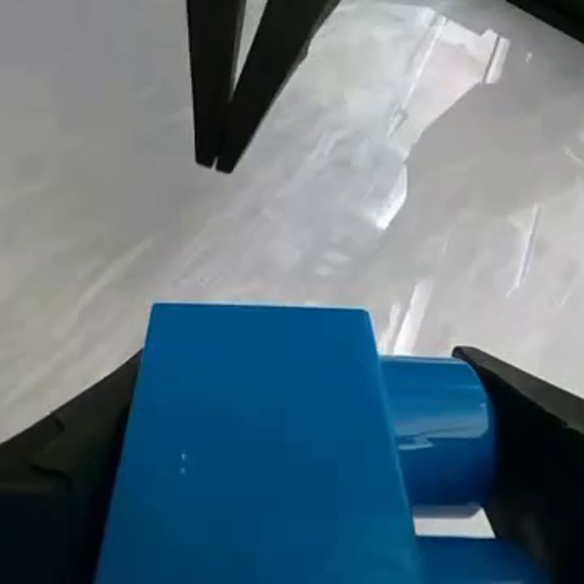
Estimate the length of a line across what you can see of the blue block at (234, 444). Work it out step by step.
Real size ≈ 3.5 cm
Edge pixels: (124, 444), (395, 444)
Size in pixels = 395 - 124 = 271 px
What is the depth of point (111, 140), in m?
0.167
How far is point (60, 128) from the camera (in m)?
0.164
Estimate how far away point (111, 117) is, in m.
0.172
